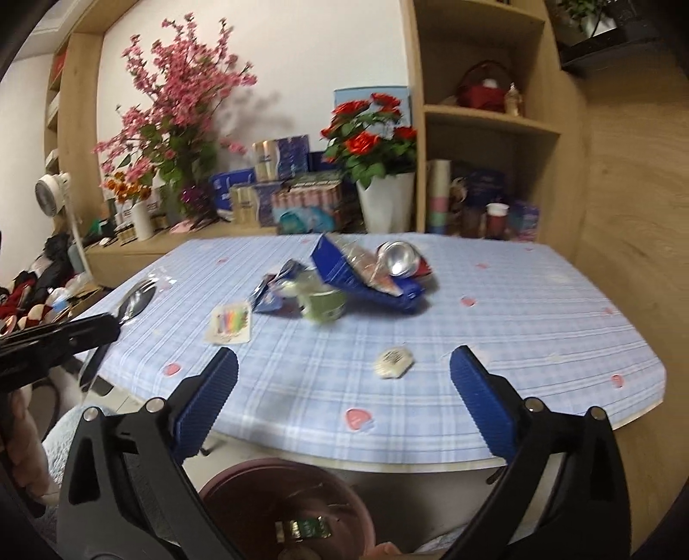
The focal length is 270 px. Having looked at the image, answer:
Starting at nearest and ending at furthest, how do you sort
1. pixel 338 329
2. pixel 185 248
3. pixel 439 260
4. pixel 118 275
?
pixel 338 329 → pixel 439 260 → pixel 185 248 → pixel 118 275

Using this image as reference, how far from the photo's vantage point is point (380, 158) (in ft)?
2.053

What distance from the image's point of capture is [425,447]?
20.5 centimetres

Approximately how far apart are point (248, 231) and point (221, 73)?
2.134 ft

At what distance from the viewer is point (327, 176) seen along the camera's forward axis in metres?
0.856

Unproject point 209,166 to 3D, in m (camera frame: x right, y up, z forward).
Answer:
(-0.652, 0.532, 1.082)

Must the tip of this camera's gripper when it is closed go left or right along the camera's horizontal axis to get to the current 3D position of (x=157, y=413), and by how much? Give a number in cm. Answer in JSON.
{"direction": "left", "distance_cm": 6.0}

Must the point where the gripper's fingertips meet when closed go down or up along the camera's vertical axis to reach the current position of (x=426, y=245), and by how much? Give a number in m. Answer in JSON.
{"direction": "up", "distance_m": 0.113}

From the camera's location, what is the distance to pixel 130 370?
0.284m

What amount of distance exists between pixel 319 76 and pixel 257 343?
1026 millimetres

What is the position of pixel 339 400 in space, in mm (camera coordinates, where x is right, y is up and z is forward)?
(-5, -131, 259)

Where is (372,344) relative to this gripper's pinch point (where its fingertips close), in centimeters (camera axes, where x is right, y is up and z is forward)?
(3.5, -5.2, 20.7)

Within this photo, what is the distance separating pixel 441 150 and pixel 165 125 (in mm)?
1151

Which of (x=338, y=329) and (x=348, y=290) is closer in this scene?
(x=348, y=290)

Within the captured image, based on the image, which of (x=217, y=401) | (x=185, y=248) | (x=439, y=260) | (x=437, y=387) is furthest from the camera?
(x=185, y=248)

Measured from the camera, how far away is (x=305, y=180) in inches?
34.39

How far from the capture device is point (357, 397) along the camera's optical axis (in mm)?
261

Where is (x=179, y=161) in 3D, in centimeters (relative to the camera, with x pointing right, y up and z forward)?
(-74.2, 51.5, 94.2)

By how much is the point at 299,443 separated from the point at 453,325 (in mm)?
260

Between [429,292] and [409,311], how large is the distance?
2.77 inches

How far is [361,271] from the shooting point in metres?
0.348

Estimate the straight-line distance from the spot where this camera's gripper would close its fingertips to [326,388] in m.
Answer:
0.171

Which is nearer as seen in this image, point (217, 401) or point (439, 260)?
point (217, 401)

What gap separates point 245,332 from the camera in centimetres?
36.6

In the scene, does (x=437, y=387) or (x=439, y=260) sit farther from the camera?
(x=439, y=260)

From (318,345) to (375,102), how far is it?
2.031ft

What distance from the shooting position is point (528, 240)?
71.6cm
